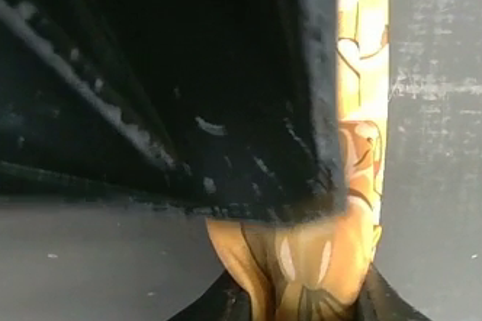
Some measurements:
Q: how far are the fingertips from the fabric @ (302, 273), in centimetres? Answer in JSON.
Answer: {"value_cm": 3.2}
